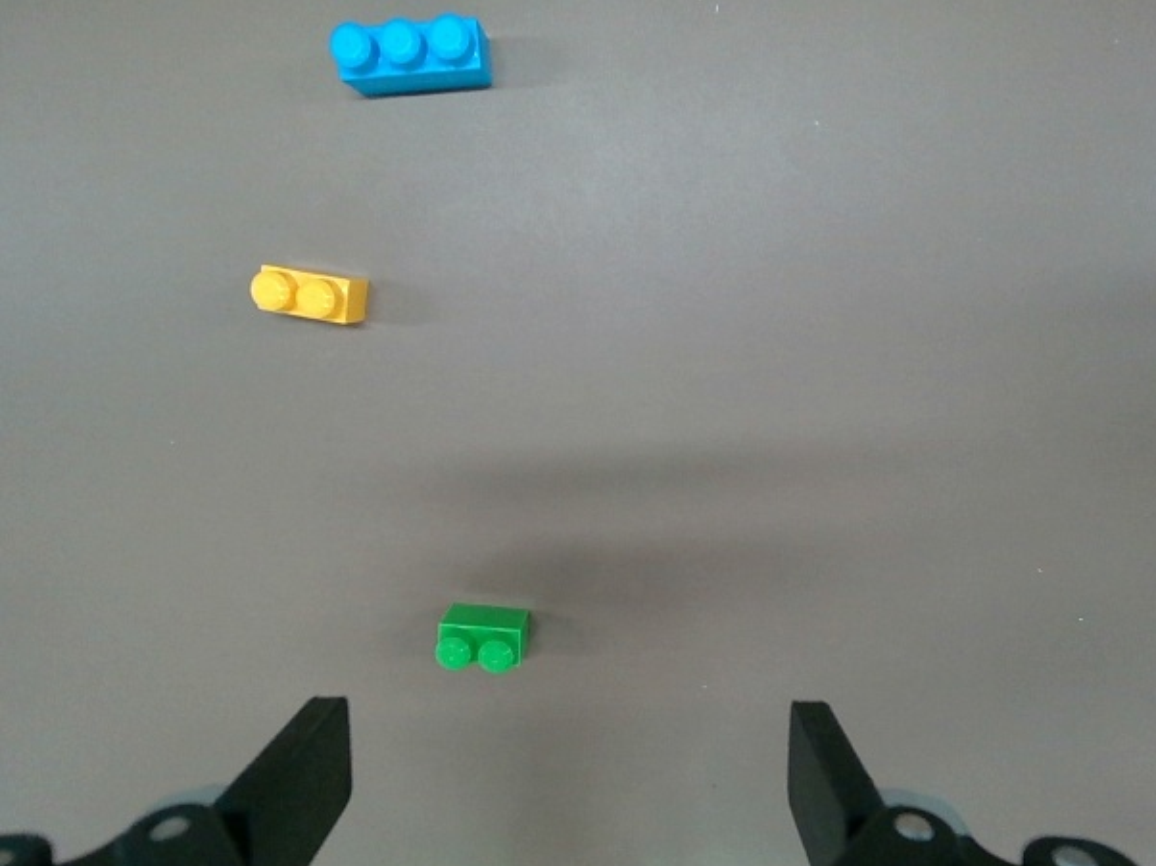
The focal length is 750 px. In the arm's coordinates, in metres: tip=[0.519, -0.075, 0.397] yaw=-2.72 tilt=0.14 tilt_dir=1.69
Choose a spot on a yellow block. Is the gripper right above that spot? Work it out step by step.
Yellow block: pixel (310, 296)
Going straight down, the gripper lands at: (628, 400)
Offset right in the picture ≈ -0.212 m
Offset up in the picture ≈ 0.083 m
Picture right, in the arm's axes = (cos(yaw), sin(yaw)) = (cos(-2.72), sin(-2.72)) = (-0.912, -0.409)
Picture up, in the arm's axes = (-sin(yaw), cos(yaw)) = (0.409, -0.912)
Move = offset right × picture right + offset up × picture up = -0.212 × (-0.912, -0.409) + 0.083 × (0.409, -0.912) = (0.227, 0.011) m
New position = tip + move = (0.519, -0.075) + (0.227, 0.011) = (0.746, -0.064) m
Length of the move = √(0.227² + 0.011²) = 0.227 m
Lined up (within 0.02 m)? 0.227 ≥ 0.02, so no
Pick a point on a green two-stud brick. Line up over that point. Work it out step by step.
Green two-stud brick: pixel (484, 638)
Going straight down, the gripper lands at: (628, 400)
Offset right in the picture ≈ -0.109 m
Offset up in the picture ≈ -0.169 m
Picture right, in the arm's axes = (cos(yaw), sin(yaw)) = (cos(-2.72), sin(-2.72)) = (-0.912, -0.409)
Picture up, in the arm's axes = (-sin(yaw), cos(yaw)) = (0.409, -0.912)
Move = offset right × picture right + offset up × picture up = -0.109 × (-0.912, -0.409) + (-0.169) × (0.409, -0.912) = (0.030, 0.199) m
New position = tip + move = (0.519, -0.075) + (0.030, 0.199) = (0.549, 0.124) m
Length of the move = √(0.030² + 0.199²) = 0.201 m
Already lined up (within 0.02 m)? 0.201 ≥ 0.02, so no
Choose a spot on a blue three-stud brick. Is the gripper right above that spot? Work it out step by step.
Blue three-stud brick: pixel (409, 54)
Going straight down, the gripper lands at: (628, 400)
Offset right in the picture ≈ -0.132 m
Offset up in the picture ≈ 0.233 m
Picture right, in the arm's axes = (cos(yaw), sin(yaw)) = (cos(-2.72), sin(-2.72)) = (-0.912, -0.409)
Picture up, in the arm's axes = (-sin(yaw), cos(yaw)) = (0.409, -0.912)
Move = offset right × picture right + offset up × picture up = -0.132 × (-0.912, -0.409) + 0.233 × (0.409, -0.912) = (0.216, -0.159) m
New position = tip + move = (0.519, -0.075) + (0.216, -0.159) = (0.735, -0.234) m
Length of the move = √(0.216² + (-0.159)²) = 0.268 m
Lined up (within 0.02 m)? 0.268 ≥ 0.02, so no
